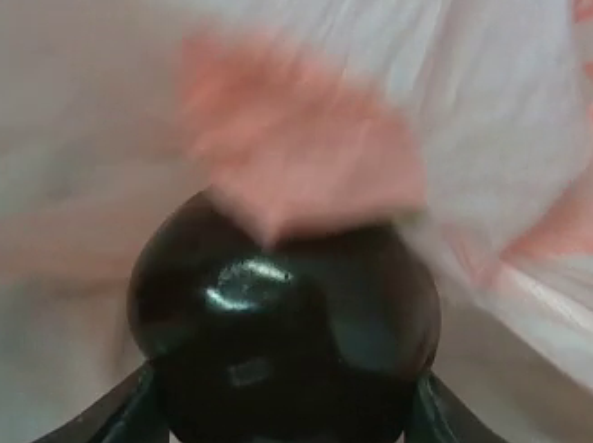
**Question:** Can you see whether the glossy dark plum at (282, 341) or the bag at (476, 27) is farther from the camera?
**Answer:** The bag.

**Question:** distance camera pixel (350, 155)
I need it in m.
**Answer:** 0.133 m.

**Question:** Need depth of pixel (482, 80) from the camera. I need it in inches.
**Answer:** 8.5 in.

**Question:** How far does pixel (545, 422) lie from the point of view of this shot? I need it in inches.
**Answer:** 8.6 in.

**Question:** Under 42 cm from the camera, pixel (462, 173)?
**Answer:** Yes.

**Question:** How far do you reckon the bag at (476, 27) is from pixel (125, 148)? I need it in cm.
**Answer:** 12.1 cm.

